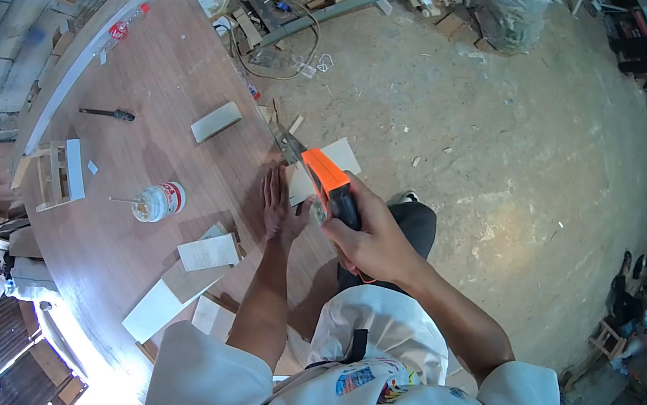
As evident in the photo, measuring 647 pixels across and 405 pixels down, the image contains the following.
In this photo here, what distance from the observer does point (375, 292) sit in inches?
18.45

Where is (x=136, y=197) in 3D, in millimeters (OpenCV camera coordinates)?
(-393, -20, 459)

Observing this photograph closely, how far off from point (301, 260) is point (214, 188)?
27.0 cm

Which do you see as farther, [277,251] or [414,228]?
[414,228]

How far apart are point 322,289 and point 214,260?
0.902ft

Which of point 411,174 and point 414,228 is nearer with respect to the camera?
point 414,228

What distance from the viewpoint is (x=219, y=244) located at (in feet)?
1.822

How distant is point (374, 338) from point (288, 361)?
37.5cm

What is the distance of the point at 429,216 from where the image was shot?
0.745m

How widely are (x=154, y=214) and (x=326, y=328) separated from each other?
0.429 meters

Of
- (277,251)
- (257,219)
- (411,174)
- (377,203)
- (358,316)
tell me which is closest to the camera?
(377,203)

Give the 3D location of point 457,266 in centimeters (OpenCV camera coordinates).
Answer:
(82.3, 37.2, 143.9)

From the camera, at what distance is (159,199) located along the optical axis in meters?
0.490

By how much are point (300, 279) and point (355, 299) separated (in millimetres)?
189

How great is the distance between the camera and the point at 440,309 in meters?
0.264

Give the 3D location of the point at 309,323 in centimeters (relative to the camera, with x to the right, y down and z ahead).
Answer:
(-3.4, 31.8, 64.8)

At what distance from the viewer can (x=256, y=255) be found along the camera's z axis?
0.618 m

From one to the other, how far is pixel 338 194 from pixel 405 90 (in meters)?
1.217

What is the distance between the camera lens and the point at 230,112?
542 millimetres

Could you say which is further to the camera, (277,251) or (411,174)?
(411,174)

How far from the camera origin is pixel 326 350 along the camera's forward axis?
41.5 centimetres

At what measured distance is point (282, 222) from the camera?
556 mm

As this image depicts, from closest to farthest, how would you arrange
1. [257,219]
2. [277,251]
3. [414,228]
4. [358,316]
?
[358,316], [277,251], [257,219], [414,228]
